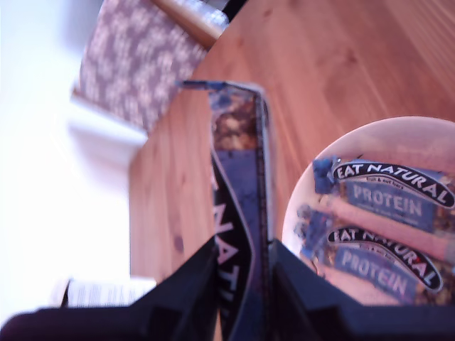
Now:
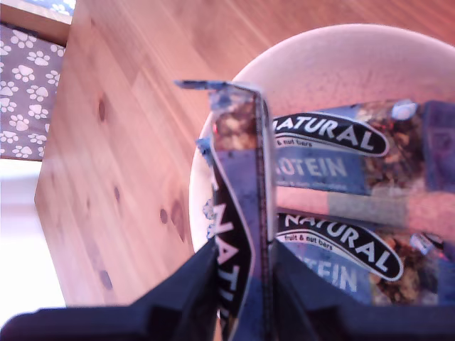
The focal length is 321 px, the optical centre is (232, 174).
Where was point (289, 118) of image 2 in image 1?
[391, 166]
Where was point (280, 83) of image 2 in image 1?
[386, 140]
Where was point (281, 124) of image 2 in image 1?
[384, 168]
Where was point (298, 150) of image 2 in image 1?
[391, 189]
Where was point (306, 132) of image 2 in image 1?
[402, 179]
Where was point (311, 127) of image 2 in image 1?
[406, 176]
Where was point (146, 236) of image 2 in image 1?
hidden
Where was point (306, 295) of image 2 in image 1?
on the gripper
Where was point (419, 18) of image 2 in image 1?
out of view
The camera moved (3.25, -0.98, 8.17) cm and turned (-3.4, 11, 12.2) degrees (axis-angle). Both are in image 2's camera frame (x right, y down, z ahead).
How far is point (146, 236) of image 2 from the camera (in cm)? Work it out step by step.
In image 1: hidden, so can't triangulate
Depth ~ 35.8 cm
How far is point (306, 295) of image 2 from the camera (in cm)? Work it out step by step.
In image 1: it moves with the camera, so can't triangulate
Depth ~ 8.3 cm
